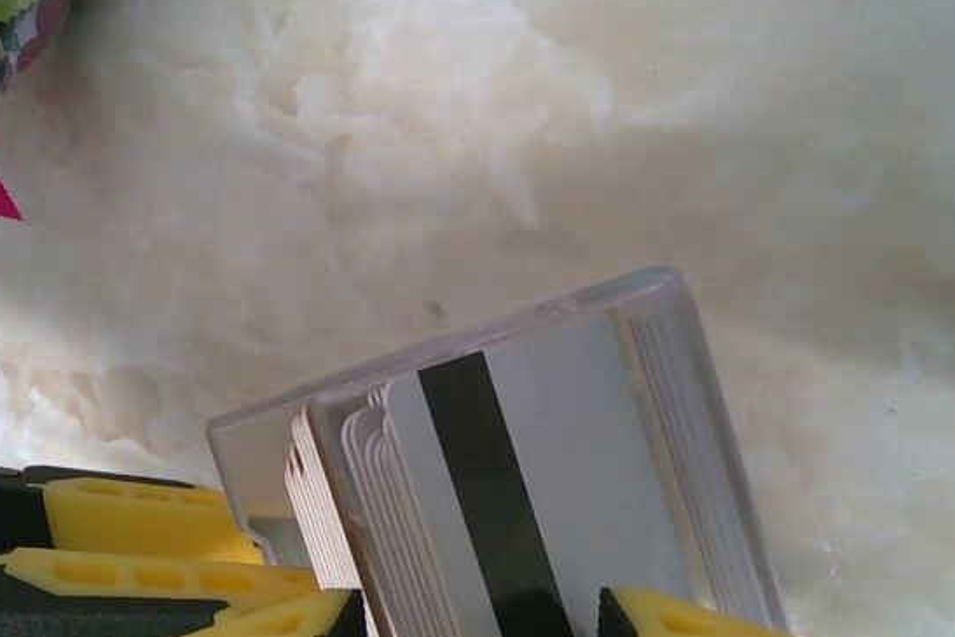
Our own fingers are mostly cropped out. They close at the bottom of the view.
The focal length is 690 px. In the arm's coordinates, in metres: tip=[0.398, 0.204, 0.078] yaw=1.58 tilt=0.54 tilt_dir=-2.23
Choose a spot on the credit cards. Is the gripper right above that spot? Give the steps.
Credit cards: at (531, 444)
Where the gripper would land: (504, 599)
Error right in the picture ≈ 0.000 m
Error up in the picture ≈ 0.021 m
Picture right, in the arm's axes = (cos(yaw), sin(yaw)) = (cos(1.58), sin(1.58)) = (-0.009, 1.000)
Picture up, in the arm's axes = (-sin(yaw), cos(yaw)) = (-1.000, -0.009)
Move = error right × picture right + error up × picture up = 0.000 × (-0.009, 1.000) + 0.021 × (-1.000, -0.009) = (-0.021, 0.000) m
Goal = tip + move = (0.398, 0.204) + (-0.021, 0.000) = (0.377, 0.204) m
Length of the move = √((-0.021)² + 0.000²) = 0.021 m
Lined up (within 0.02 m)? 0.021 ≥ 0.02, so no
